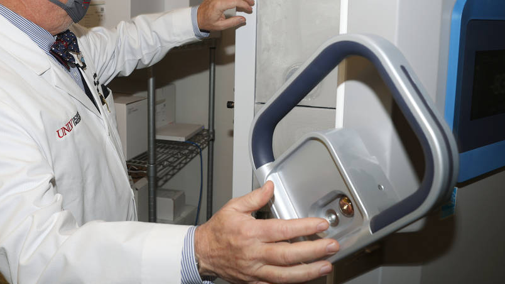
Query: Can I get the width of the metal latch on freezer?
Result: about 217 millimeters
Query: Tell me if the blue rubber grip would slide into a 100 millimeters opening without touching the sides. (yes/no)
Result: no
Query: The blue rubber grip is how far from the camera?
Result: about 637 millimeters
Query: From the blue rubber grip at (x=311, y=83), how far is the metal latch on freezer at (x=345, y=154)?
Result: about 87 millimeters
